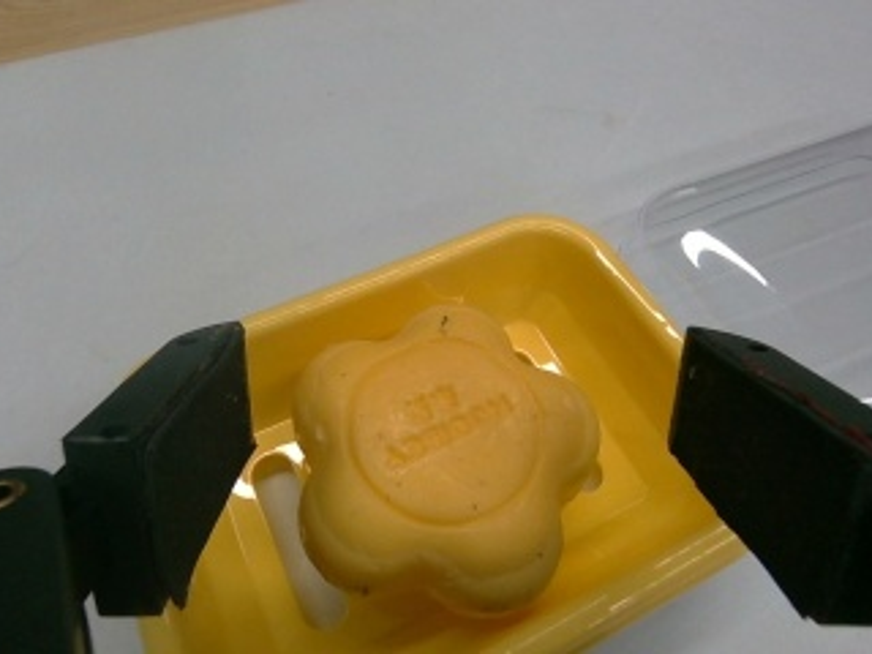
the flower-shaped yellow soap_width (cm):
6
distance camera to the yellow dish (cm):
16
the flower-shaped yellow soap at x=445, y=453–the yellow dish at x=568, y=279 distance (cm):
7
